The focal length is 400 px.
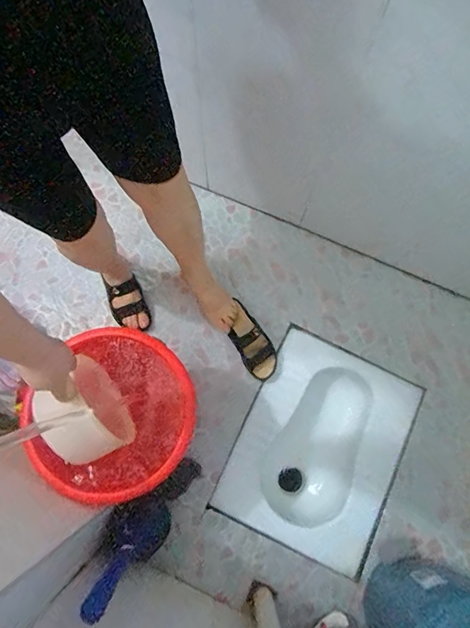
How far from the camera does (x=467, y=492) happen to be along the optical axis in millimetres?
997

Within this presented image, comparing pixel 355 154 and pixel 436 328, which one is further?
pixel 436 328

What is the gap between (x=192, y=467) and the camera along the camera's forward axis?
1.02 m

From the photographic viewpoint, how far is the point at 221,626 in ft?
2.88

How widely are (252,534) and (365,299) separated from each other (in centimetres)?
68.8

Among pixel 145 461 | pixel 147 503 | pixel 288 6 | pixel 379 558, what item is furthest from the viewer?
pixel 379 558

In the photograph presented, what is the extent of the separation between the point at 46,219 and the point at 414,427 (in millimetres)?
1006

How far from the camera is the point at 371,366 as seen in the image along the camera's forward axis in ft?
3.64

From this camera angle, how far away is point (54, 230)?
2.102 feet

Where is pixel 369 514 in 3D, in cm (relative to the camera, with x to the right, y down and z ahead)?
(34.4, 51.4, 102.9)

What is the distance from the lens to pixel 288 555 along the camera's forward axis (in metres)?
0.98

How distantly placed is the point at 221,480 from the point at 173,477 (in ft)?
0.40

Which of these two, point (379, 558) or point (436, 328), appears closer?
point (379, 558)

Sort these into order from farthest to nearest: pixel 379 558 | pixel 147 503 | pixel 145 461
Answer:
1. pixel 379 558
2. pixel 147 503
3. pixel 145 461

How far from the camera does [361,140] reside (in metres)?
0.78

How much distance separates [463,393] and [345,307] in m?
0.38

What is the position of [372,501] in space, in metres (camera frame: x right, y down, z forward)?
(0.355, 0.483, 1.036)

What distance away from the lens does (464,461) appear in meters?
1.02

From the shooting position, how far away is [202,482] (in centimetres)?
101.0

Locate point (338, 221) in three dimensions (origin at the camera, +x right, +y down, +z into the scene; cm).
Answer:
(27.1, -24.2, 105.1)

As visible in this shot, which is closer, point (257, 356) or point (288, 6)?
point (288, 6)

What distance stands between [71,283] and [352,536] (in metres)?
1.00

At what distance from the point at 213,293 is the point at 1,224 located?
632 mm
